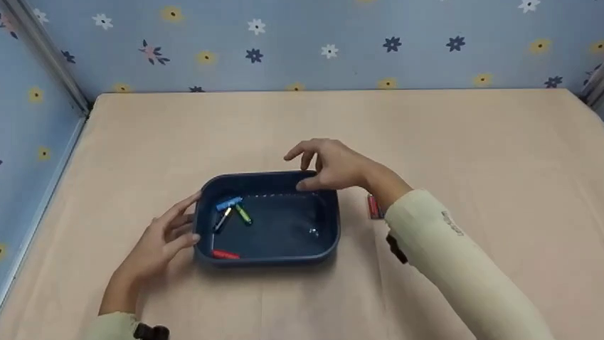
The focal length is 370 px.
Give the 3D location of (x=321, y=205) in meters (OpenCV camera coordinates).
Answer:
(0.036, 0.065, 0.695)

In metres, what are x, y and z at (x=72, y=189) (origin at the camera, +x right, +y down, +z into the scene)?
(-0.456, 0.038, 0.740)

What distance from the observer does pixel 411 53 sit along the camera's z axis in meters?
0.80

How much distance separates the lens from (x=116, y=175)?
0.76m

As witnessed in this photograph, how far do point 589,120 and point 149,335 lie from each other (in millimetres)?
927

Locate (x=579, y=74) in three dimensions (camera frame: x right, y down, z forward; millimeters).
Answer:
(621, -216, 839)

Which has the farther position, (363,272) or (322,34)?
(322,34)

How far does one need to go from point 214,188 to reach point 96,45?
1.357 ft

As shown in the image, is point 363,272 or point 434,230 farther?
point 363,272

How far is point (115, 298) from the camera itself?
54.0 cm

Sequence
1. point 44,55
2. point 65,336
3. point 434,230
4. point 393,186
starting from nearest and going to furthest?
point 434,230 < point 393,186 < point 65,336 < point 44,55

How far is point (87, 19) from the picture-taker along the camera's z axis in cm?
72.9

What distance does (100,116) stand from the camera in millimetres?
843

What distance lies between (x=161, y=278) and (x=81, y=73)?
522 mm

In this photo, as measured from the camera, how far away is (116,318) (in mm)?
521

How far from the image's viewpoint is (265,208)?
723 millimetres

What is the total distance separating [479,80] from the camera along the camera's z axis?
0.85 meters

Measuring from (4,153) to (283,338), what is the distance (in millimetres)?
614

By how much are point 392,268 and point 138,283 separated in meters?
0.40

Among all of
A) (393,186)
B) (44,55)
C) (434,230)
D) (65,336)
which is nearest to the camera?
(434,230)

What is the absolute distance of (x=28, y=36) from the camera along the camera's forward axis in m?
0.72

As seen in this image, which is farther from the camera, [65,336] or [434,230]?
[65,336]

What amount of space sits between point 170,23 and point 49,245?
48.0 cm
